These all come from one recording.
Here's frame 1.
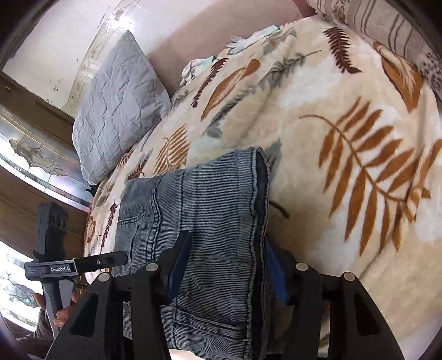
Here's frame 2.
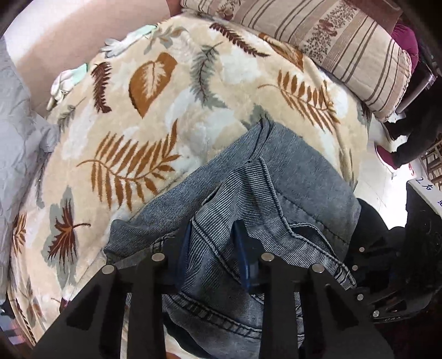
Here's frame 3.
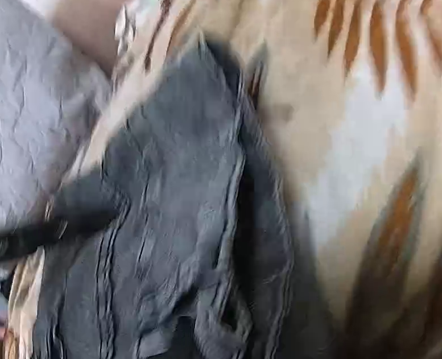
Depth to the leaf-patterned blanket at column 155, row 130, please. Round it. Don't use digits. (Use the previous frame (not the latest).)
Twenty-three centimetres.

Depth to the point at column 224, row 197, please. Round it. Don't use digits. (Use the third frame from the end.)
Fourteen centimetres.

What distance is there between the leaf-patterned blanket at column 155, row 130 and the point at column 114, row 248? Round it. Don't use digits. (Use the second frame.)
Seventeen centimetres.

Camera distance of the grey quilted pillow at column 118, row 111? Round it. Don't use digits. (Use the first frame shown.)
Forty-four centimetres.

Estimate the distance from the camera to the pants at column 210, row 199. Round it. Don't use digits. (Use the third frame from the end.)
Fourteen centimetres.

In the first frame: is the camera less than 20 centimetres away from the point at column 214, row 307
Yes.

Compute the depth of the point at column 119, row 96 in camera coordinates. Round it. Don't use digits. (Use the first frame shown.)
Forty-one centimetres.

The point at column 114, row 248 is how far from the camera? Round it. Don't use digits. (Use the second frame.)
Sixteen centimetres.

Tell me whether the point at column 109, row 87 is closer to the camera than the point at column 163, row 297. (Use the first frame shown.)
No.

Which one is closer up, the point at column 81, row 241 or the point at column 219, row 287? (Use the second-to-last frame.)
The point at column 219, row 287.

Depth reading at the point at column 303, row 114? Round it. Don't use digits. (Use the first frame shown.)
Seventeen centimetres.

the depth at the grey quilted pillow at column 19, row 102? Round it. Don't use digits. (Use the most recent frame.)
Fifty-seven centimetres.

